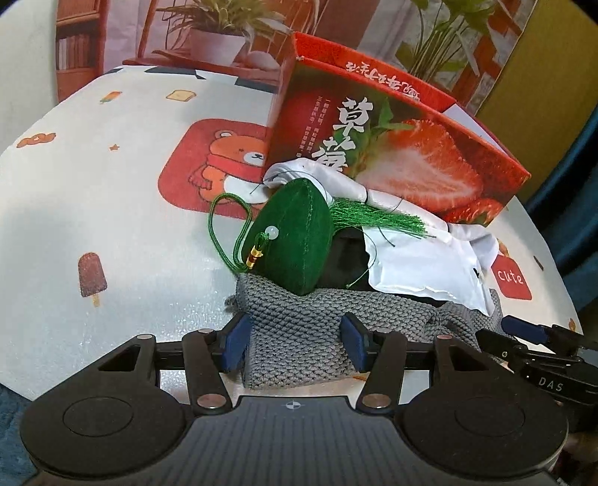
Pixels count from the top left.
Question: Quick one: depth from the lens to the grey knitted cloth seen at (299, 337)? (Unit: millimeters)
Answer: 153 mm

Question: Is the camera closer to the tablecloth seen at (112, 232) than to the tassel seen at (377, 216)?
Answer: yes

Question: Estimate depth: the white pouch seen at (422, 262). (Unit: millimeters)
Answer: 230 mm

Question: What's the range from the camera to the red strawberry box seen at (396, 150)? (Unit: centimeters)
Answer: 24 cm

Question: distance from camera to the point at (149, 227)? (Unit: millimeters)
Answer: 202 mm

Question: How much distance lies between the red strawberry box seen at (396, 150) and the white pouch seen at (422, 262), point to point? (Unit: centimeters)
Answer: 11 cm

